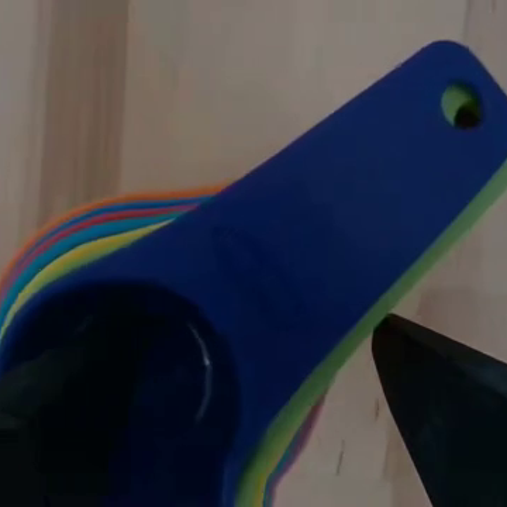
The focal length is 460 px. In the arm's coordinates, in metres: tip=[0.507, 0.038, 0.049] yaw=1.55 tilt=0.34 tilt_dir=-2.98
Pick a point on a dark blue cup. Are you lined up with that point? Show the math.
Dark blue cup: at (334, 254)
Spot straight below the gripper: (266, 337)
Error right in the picture ~ 0.013 m
Error up in the picture ~ 0.019 m
Picture right, in the arm's axes = (cos(yaw), sin(yaw)) = (cos(1.55), sin(1.55)) = (0.021, 1.000)
Picture up, in the arm's axes = (-sin(yaw), cos(yaw)) = (-1.000, 0.021)
Move = error right * picture right + error up * picture up = 0.013 * (0.021, 1.000) + 0.019 * (-1.000, 0.021) = (-0.019, 0.013) m
New position = tip + move = (0.507, 0.038) + (-0.019, 0.013) = (0.488, 0.051) m
Distance to move = sqrt((-0.019)**2 + 0.013**2) = 0.023 m
Lined up (within 0.02 m)? 0.023 >= 0.02, so no
